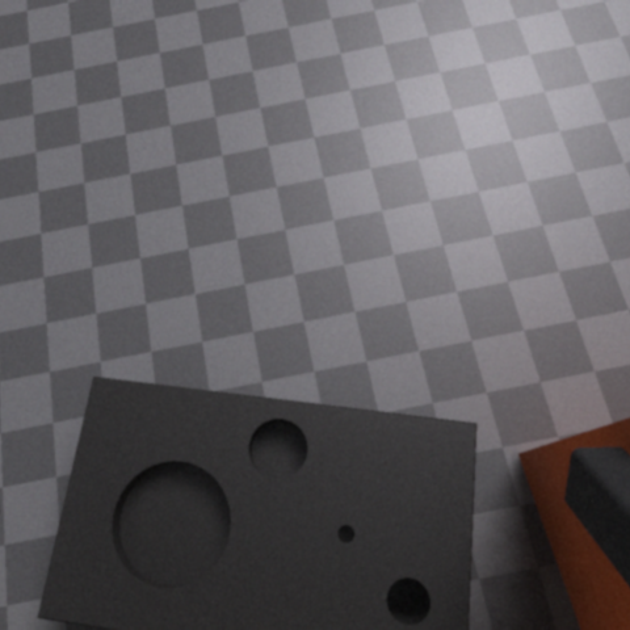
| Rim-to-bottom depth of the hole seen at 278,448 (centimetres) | 0.7 |
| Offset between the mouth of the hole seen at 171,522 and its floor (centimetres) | 0.6 |
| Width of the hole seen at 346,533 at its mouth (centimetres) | 0.4 |
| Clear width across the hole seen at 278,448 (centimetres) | 1.5 |
